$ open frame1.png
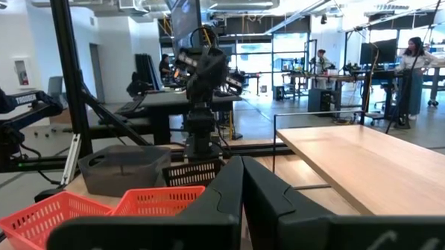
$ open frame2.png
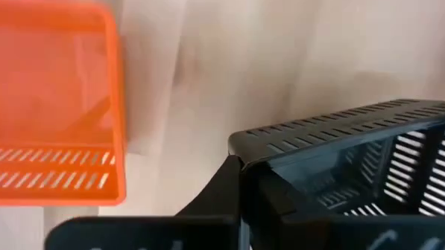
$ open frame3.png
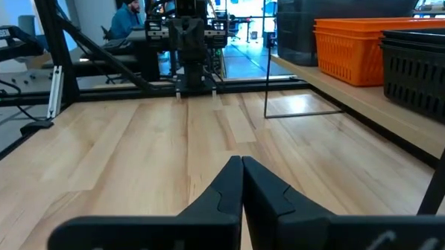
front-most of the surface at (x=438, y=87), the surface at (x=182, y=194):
The surface at (x=438, y=87).
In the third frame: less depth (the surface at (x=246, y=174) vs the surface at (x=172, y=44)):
The surface at (x=246, y=174).
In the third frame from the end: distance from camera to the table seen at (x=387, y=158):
0.37 m.
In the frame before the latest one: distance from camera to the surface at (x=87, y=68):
0.17 m.
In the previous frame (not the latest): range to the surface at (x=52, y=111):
0.17 m.
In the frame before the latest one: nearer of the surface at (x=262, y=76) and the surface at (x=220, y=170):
The surface at (x=220, y=170).
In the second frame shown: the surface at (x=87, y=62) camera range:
0.17 m.
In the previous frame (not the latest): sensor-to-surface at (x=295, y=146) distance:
0.10 m.
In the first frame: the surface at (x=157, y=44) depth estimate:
5.20 m.
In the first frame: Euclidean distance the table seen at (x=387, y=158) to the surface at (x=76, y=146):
0.76 m.
